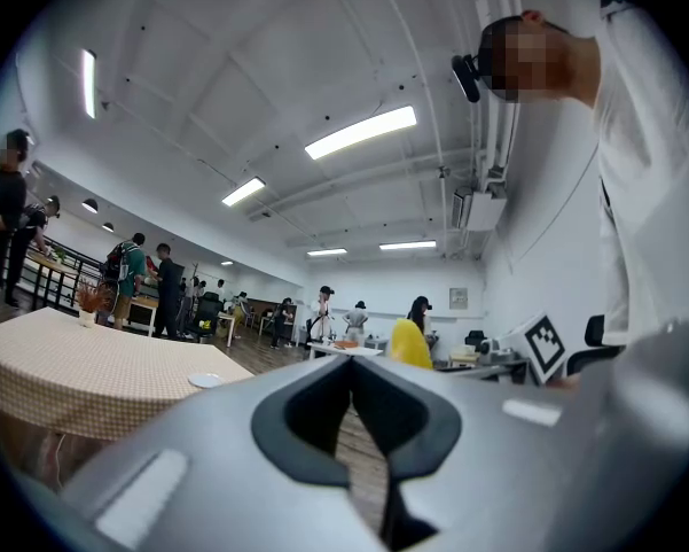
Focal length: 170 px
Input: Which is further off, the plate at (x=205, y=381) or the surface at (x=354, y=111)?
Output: the surface at (x=354, y=111)
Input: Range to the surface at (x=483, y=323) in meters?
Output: 3.44m
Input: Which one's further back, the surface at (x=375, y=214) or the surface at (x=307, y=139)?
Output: the surface at (x=375, y=214)
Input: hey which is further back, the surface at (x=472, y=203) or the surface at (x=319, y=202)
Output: the surface at (x=319, y=202)
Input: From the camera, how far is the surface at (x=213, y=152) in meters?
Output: 2.35m
